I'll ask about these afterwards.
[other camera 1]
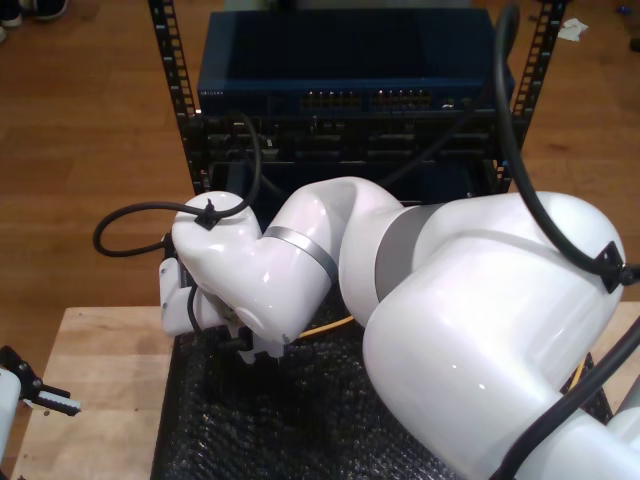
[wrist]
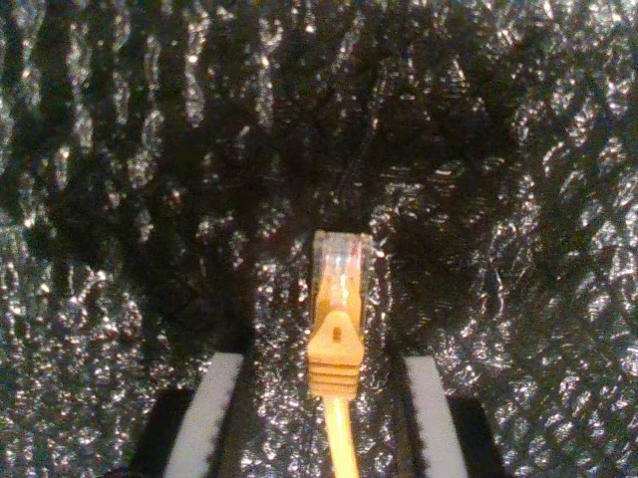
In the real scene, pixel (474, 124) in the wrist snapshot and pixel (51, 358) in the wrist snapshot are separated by 10.6 centimeters, point to point.
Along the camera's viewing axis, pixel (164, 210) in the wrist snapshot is 12.3 centimeters out.
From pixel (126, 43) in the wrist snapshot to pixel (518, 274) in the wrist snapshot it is 9.6 centimeters.
